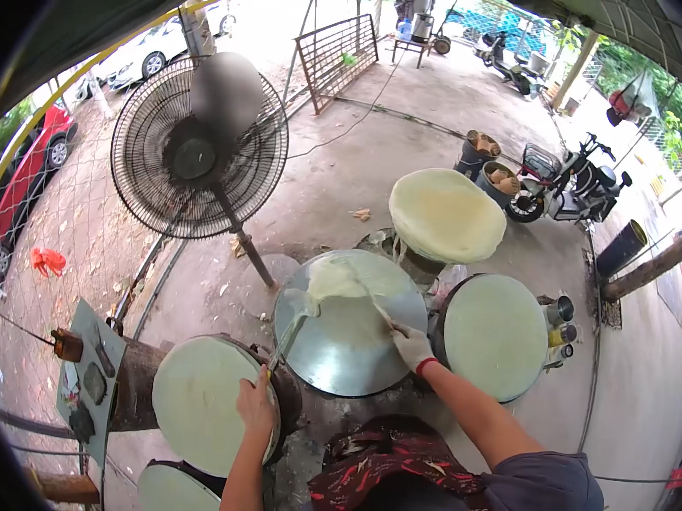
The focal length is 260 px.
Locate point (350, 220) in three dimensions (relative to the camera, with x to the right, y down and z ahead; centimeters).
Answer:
(6.2, -23.4, 175.9)

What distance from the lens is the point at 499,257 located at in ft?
5.689

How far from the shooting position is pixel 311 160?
208.5cm

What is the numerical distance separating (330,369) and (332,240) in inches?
44.40

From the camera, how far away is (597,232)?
76.55 inches

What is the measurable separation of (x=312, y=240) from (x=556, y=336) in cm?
150.0

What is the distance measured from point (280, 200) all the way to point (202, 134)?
1359 millimetres

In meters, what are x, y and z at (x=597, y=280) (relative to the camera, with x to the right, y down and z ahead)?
(2.582, 0.244, 1.674)

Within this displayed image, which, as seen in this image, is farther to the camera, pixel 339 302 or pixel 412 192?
pixel 412 192

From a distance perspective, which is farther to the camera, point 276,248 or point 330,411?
point 276,248

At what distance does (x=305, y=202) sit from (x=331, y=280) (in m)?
1.276

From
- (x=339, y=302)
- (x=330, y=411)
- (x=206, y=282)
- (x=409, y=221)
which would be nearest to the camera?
(x=339, y=302)

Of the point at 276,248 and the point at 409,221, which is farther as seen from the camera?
the point at 276,248

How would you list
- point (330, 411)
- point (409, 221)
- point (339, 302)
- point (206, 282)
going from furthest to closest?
point (206, 282) → point (330, 411) → point (409, 221) → point (339, 302)

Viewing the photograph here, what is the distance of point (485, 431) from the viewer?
11.98 inches

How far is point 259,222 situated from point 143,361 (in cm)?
129.5

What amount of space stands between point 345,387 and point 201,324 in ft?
3.919

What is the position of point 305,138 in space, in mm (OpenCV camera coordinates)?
(-348, -1097, 2287)

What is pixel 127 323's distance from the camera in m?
1.395

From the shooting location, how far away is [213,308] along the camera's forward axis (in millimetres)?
1448

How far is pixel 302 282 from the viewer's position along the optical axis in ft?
2.296

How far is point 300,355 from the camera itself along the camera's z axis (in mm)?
608

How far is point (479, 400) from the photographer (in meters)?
0.347
